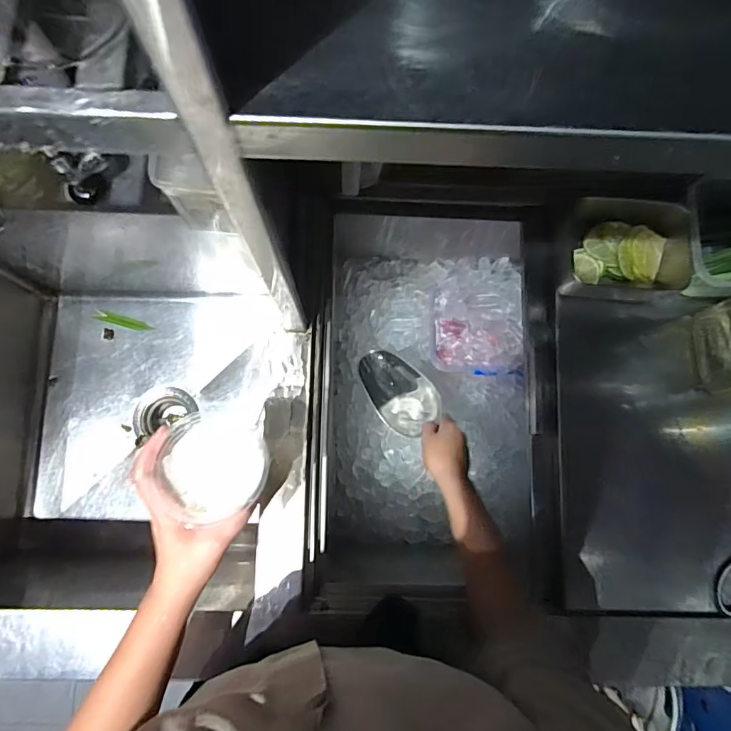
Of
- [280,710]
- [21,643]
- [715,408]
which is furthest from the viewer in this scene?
[715,408]

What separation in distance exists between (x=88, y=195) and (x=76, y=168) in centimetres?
4.5

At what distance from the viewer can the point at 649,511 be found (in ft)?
1.808

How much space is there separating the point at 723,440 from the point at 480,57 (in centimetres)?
54.9

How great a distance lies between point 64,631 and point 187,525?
258 millimetres

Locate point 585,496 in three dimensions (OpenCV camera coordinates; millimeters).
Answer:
(254, 153, 535)

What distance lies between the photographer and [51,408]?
32.58 inches

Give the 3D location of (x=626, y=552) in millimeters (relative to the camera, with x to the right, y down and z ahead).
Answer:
(307, 221, 541)

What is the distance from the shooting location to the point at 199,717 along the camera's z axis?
26.8 centimetres

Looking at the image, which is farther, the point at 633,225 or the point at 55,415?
the point at 55,415

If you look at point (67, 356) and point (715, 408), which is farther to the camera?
point (67, 356)

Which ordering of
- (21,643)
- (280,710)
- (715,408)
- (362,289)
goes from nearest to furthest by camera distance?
(280,710)
(21,643)
(715,408)
(362,289)

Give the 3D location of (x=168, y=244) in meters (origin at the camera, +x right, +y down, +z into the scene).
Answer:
(-0.362, -0.220, 0.872)

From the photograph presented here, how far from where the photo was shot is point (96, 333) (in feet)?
2.793

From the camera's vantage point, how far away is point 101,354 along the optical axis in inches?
33.25

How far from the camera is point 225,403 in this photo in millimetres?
851

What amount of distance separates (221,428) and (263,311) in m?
0.228

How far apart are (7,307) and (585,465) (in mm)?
878

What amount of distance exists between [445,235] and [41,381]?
735 mm

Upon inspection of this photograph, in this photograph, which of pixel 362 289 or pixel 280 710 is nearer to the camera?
pixel 280 710

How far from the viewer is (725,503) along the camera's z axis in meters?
0.540

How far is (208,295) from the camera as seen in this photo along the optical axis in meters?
0.868

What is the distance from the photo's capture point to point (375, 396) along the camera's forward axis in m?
0.674
